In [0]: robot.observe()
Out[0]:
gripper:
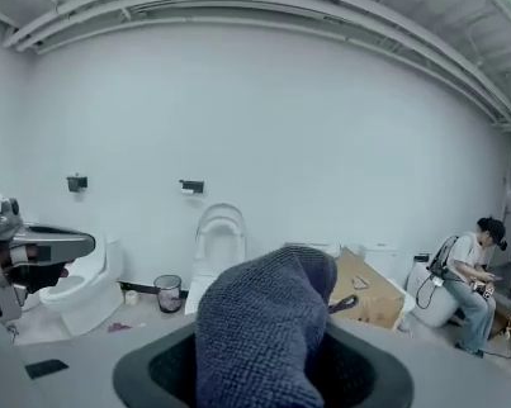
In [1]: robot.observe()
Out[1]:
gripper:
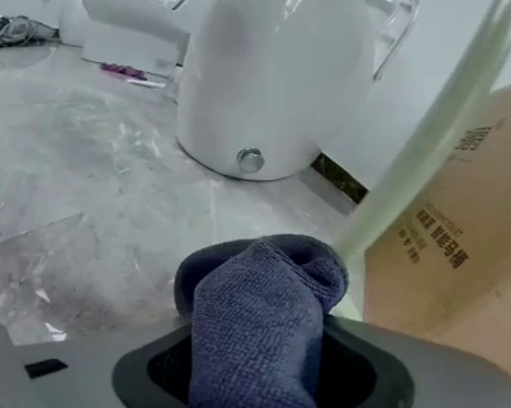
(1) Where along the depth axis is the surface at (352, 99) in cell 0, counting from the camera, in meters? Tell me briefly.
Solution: 1.41m from the camera.
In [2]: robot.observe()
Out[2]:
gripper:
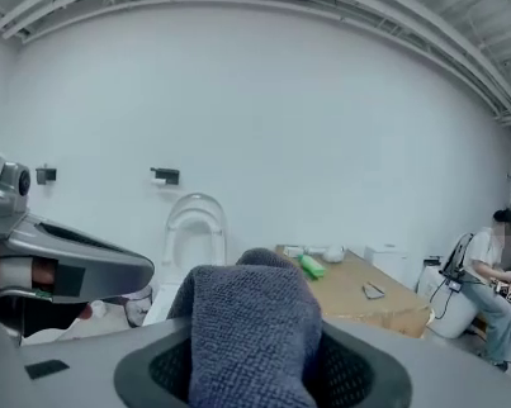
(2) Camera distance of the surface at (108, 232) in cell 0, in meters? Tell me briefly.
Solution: Depth: 1.49m.
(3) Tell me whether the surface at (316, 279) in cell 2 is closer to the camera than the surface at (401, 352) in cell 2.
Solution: Nope
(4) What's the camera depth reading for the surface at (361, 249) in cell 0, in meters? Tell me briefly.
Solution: It's 1.48m away.
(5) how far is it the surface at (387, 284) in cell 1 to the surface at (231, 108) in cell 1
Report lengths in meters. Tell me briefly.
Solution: Approximately 0.44m.
